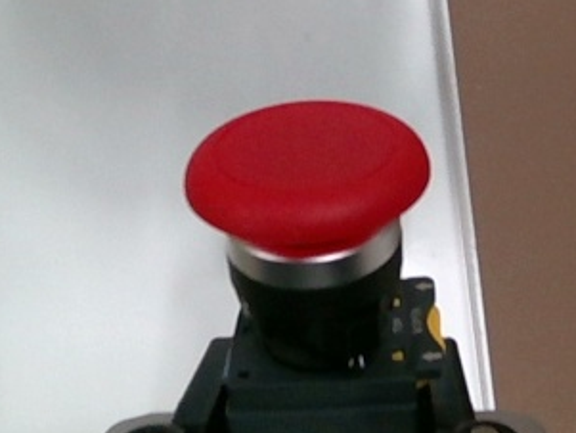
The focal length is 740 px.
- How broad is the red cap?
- Something like 0.038 m.
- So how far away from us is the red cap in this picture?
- It's roughly 0.113 m from the lens.
